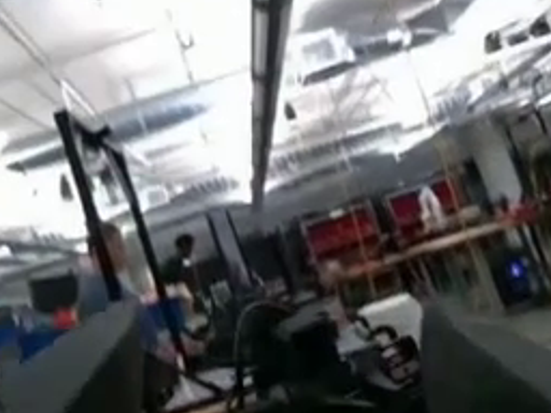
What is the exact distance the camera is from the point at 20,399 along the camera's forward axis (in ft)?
0.224

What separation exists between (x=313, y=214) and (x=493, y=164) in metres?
1.029

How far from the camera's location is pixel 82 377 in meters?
0.073

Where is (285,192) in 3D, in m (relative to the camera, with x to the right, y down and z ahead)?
(0.050, -0.086, 4.334)

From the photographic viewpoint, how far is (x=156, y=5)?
10.657ft

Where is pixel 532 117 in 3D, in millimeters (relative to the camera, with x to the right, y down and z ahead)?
(1373, -480, 3894)

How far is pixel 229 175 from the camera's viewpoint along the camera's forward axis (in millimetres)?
4282

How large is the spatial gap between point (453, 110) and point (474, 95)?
0.146m

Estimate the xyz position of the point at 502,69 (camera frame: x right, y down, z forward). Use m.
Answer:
(1.286, -0.780, 4.124)

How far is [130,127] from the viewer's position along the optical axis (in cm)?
411.9

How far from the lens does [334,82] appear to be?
421.2 cm

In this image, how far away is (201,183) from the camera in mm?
4274

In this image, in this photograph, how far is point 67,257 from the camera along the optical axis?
13.592ft

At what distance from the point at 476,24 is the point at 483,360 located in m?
4.280

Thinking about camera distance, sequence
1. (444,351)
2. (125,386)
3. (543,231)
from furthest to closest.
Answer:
(543,231), (444,351), (125,386)

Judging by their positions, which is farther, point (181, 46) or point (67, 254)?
point (67, 254)

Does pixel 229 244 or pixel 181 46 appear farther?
pixel 229 244

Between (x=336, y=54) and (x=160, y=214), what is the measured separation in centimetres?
139.4

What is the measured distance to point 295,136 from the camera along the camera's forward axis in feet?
14.024

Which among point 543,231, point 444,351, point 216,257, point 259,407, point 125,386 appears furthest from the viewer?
point 216,257

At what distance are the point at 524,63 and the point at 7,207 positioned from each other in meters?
3.071

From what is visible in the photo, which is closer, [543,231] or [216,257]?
[543,231]

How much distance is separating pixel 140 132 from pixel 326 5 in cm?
128.8
